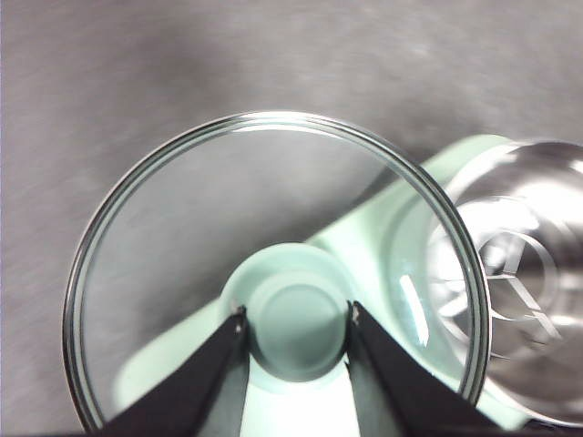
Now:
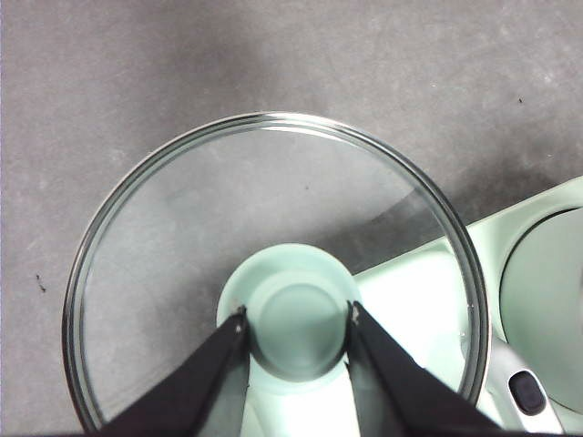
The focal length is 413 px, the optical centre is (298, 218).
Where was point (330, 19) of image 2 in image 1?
[192, 25]
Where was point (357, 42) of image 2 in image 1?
[224, 44]
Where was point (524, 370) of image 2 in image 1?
hidden
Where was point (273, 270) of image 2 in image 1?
moved
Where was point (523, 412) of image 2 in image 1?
hidden
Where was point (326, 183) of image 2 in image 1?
[211, 194]
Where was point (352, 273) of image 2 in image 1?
hidden
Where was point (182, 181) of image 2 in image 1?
[58, 217]
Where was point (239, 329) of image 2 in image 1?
on the gripper
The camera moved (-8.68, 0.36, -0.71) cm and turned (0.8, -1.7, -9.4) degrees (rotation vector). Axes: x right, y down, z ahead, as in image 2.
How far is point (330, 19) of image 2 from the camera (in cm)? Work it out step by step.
Same point in image 1: (192, 25)
Lens distortion: small
Corrected for the turn = (192, 25) rotated by (-0.8, 1.7, 9.4) degrees = (238, 20)
Disparity in x = 238 − 330 = -92 px
Pixels from centre = 238 − 298 = -60 px
Depth = (focal length × move right − pixels from centre × move ahead) ÷ disparity = (413 × (-8.68) − (-60) × (-0.71)) ÷ (-92) = (-3584.84 − 42.6) ÷ (-92) = -3627.44 ÷ (-92) = 39.4 cm
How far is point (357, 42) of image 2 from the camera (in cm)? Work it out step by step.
Same point in image 1: (224, 44)
Lens distortion: small
Corrected for the turn = (224, 44) rotated by (-0.8, 1.7, 9.4) degrees = (266, 43)
Disparity in x = 266 − 357 = -91 px
Pixels from centre = 266 − 298 = -32 px
Depth = (focal length × move right − pixels from centre × move ahead) ÷ disparity = (413 × (-8.68) − (-32) × (-0.71)) ÷ (-91) = (-3584.84 − 22.72) ÷ (-91) = -3607.56 ÷ (-91) = 39.6 cm
